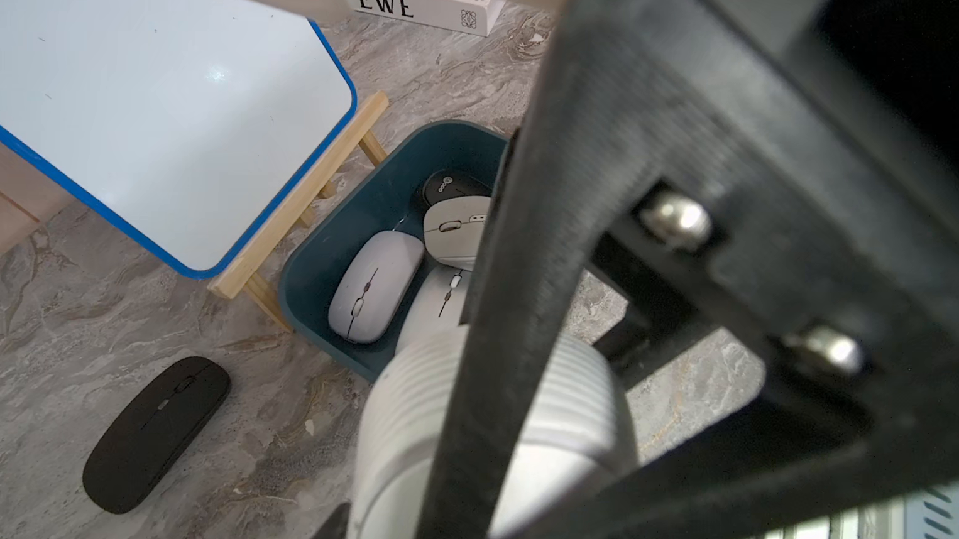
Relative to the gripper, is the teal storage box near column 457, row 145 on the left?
yes
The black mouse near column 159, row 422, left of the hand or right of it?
left
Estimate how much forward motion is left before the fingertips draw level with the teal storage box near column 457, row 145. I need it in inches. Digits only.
14.7
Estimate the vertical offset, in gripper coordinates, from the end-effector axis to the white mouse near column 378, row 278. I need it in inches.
down 3.2
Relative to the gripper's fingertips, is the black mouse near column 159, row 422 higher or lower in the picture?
higher
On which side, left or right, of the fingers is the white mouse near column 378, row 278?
left
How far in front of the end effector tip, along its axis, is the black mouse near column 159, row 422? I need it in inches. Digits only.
6.8
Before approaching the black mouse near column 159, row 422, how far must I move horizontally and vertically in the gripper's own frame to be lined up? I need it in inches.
left 10.0 / down 5.8
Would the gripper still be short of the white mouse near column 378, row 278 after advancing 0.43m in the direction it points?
no
